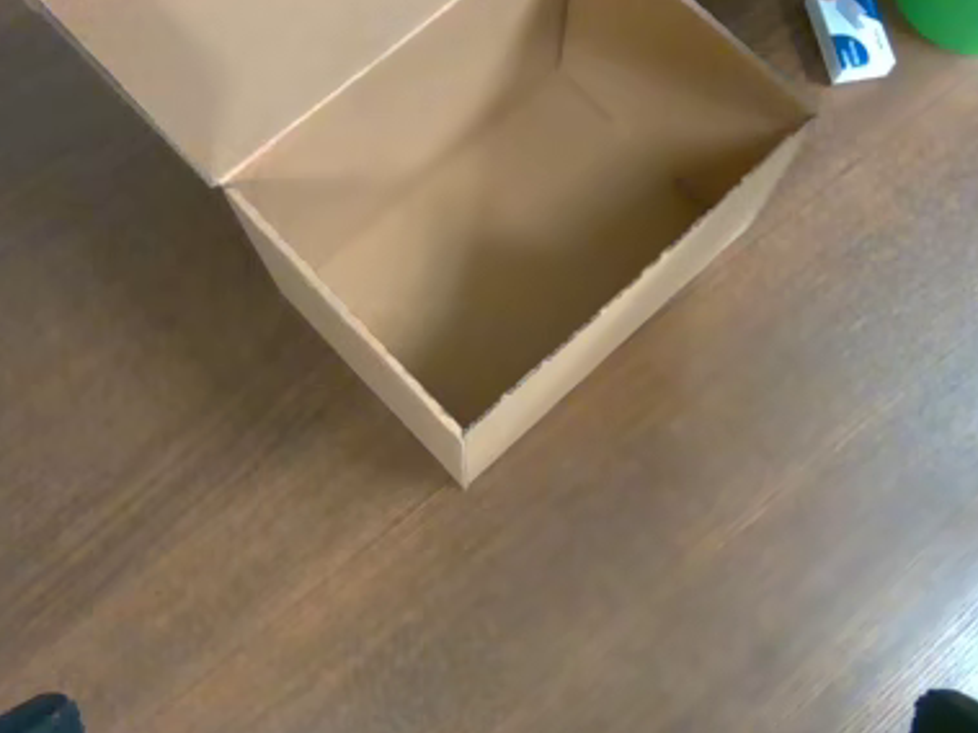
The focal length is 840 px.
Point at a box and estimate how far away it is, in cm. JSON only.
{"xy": [858, 52], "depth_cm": 43.1}
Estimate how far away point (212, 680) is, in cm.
37.0
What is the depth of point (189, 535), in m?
0.383
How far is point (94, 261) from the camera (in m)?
0.410
